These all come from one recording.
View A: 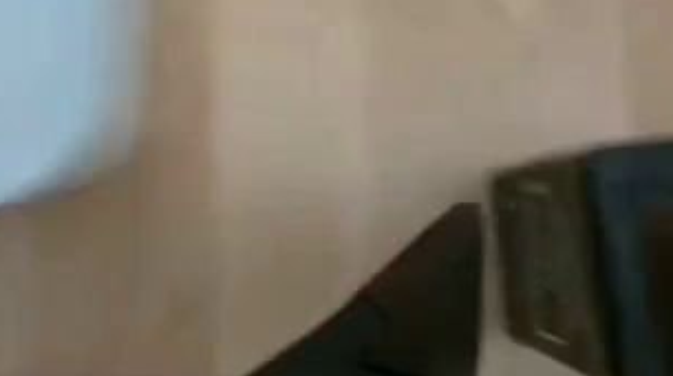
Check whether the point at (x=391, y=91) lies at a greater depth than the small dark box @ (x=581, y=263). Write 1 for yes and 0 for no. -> 1
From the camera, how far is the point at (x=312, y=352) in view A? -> 6.7 cm
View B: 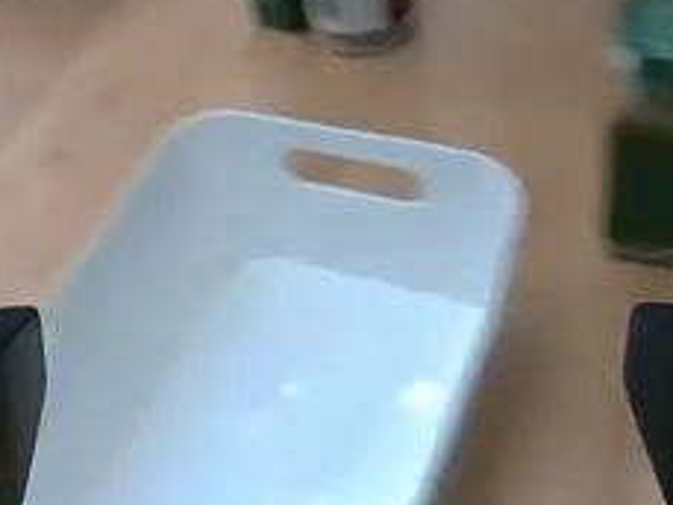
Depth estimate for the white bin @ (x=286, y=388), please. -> 37.8 cm
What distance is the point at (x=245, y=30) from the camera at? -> 53.4 cm
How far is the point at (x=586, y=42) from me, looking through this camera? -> 48.2 cm
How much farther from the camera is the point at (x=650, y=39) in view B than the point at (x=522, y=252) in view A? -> 11.2 cm
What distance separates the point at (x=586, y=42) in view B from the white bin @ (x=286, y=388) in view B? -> 23.7 cm
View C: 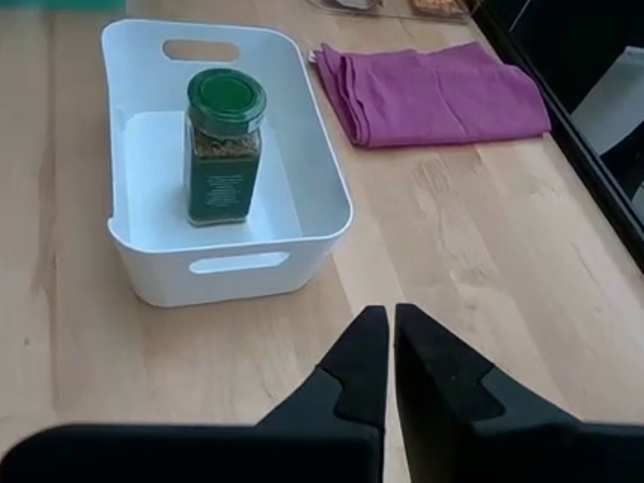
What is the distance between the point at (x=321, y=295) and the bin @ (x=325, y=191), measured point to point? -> 7.6 cm
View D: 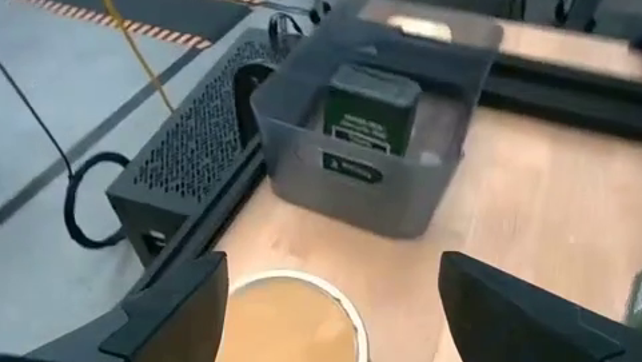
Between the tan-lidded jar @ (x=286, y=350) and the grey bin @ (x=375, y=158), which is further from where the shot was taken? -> The grey bin
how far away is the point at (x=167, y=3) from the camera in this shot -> 245.3 cm
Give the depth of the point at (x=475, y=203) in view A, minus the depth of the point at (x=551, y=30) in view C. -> -139.0 cm
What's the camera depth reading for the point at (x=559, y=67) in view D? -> 43.4 cm
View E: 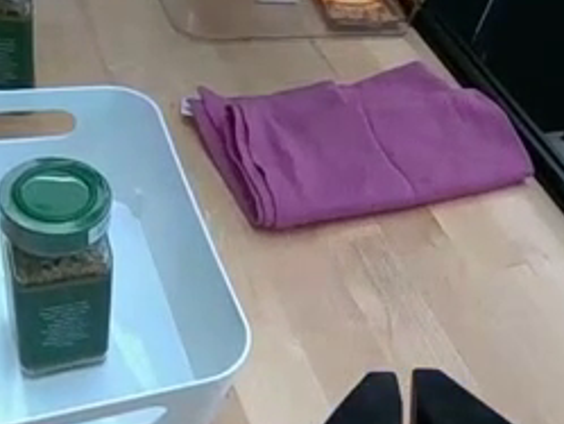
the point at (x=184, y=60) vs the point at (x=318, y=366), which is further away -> The point at (x=184, y=60)
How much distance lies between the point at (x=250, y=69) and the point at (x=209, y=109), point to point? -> 9.4 cm
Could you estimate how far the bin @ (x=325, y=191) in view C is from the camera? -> 33.1 cm
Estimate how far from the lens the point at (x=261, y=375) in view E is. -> 40.0 cm
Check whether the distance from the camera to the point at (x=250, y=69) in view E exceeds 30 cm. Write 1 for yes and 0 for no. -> 1
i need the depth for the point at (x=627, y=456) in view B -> 34.2 cm
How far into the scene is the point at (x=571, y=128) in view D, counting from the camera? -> 39.4 cm
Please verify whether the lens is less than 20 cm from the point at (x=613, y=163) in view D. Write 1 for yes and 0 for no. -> 0
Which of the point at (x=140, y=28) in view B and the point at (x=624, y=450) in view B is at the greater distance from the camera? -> The point at (x=140, y=28) in view B
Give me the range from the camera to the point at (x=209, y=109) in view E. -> 52.2 cm
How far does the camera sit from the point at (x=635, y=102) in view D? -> 40.4 cm
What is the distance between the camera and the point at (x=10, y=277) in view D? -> 119.7 cm
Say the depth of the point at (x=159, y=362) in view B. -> 38.4 cm
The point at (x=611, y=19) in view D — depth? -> 225.9 cm
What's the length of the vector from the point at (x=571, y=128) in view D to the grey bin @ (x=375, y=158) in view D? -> 23.5 cm
